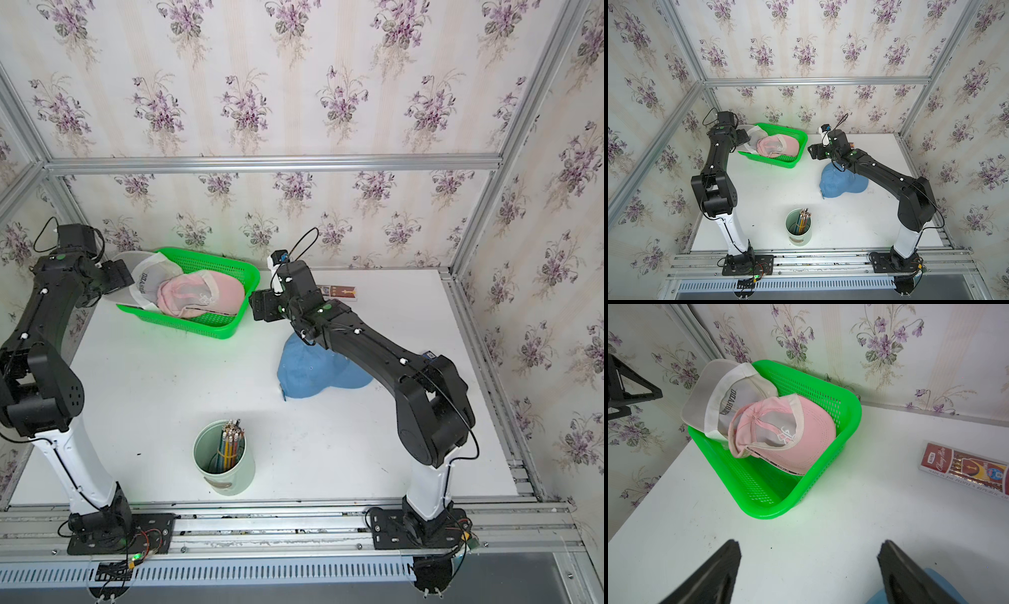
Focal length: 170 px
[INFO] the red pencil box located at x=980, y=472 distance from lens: 27.1 centimeters
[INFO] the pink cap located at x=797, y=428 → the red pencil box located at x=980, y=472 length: 33.5 centimeters
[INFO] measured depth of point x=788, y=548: 30.6 centimeters
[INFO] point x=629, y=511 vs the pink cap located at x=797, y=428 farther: point x=629, y=511
